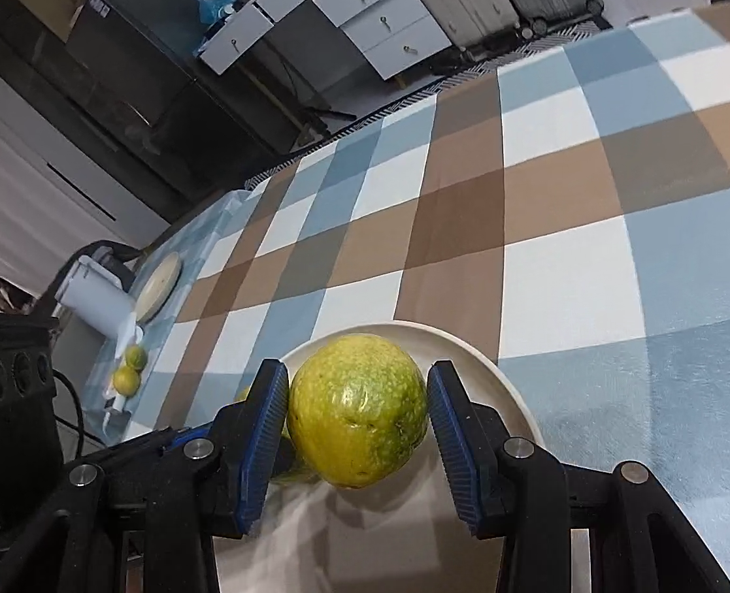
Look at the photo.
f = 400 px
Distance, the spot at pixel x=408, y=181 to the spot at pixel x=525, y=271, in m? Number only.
0.144
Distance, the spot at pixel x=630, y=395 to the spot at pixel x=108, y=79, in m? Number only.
2.935
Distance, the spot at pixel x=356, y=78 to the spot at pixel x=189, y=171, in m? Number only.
1.342
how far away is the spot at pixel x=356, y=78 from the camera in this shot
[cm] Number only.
213.5
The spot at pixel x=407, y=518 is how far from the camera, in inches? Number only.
5.9
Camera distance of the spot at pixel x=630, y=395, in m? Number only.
0.124
